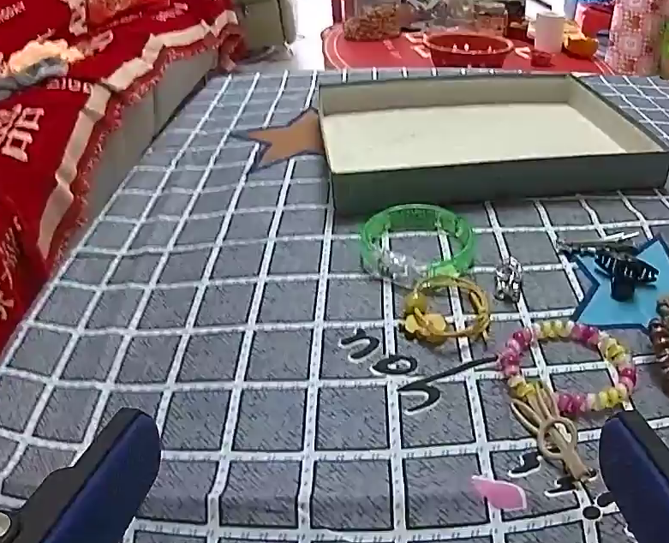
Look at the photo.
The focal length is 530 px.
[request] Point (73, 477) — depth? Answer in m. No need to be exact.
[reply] Looks like 0.08 m.
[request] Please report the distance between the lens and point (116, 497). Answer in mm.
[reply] Roughly 85 mm from the viewpoint.
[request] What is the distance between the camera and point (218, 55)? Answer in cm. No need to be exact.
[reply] 233 cm or so.
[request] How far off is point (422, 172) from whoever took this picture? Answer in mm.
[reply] Roughly 364 mm from the viewpoint.
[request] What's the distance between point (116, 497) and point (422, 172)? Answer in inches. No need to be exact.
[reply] They're about 13 in apart.
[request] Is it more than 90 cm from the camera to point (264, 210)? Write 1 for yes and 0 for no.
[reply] 0
